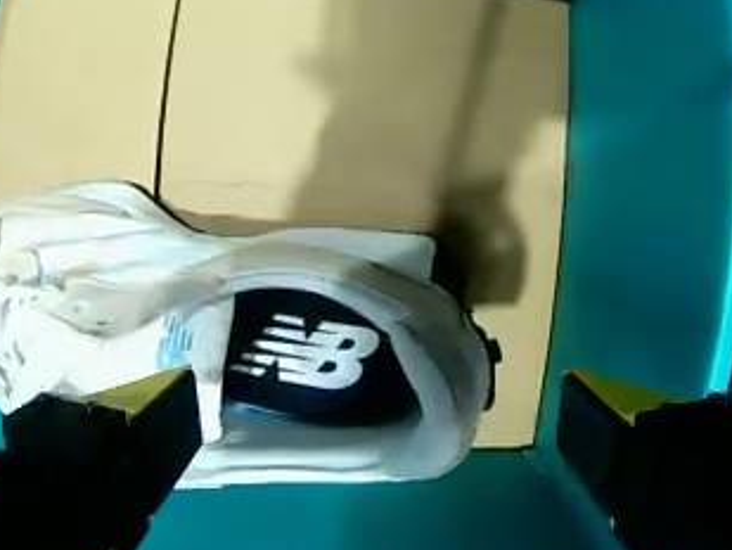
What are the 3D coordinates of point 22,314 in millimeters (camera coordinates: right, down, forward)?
(-133, 21, 162)

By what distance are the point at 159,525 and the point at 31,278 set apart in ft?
0.373

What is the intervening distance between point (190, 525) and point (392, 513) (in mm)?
89

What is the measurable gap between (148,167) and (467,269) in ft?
0.578

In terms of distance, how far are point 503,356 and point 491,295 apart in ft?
0.115

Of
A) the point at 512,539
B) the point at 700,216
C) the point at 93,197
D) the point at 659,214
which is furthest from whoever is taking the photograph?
the point at 93,197

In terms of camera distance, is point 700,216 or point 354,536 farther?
point 354,536

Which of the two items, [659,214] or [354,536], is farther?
[354,536]

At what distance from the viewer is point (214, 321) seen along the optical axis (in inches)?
6.29

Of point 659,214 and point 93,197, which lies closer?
point 659,214

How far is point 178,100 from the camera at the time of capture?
24.0cm

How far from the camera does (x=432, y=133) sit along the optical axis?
24.2cm

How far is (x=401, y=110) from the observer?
0.787 feet

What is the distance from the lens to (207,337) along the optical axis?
6.27 inches

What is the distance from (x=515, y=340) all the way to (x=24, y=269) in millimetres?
240

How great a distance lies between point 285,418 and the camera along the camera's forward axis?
0.204 m

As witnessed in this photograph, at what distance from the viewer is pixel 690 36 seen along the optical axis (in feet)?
0.415

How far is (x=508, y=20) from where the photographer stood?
0.231m

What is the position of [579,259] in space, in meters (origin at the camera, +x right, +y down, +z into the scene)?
(0.103, -0.005, 0.229)

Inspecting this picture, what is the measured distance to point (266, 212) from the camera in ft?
0.816

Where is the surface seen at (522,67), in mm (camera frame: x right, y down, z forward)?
(81, -106, 235)

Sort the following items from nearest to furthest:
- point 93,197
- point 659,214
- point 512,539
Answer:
1. point 659,214
2. point 512,539
3. point 93,197

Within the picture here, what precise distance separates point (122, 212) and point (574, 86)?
9.16 inches
